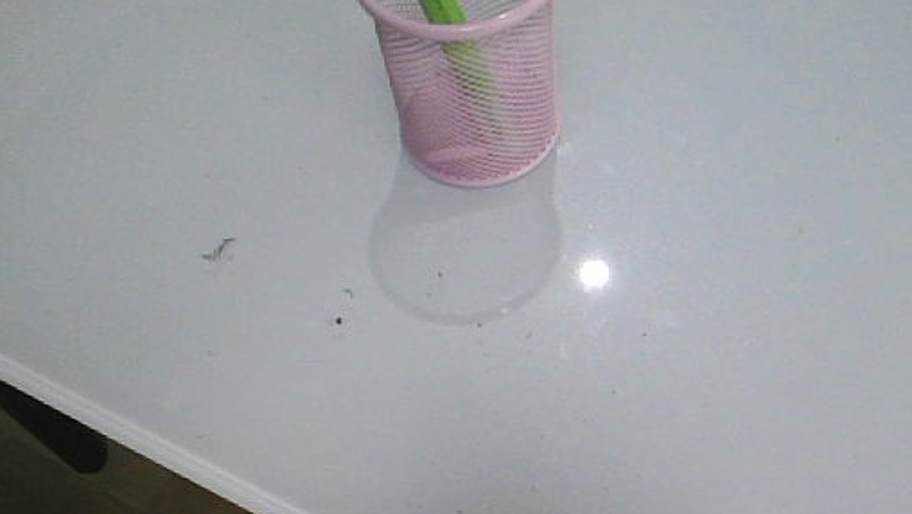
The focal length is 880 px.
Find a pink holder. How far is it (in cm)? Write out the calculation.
Pixel: (473, 85)
Endpoints: (390, 81), (555, 81)
Size in the image = 555 - 390 = 165 px
Real size ≈ 7.5 cm
Distance = focal length · real size / size in the image = 880 · 7.5 / 165 = 40.0 cm
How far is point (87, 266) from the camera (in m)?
0.431
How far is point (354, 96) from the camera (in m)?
0.469
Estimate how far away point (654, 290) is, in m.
0.405
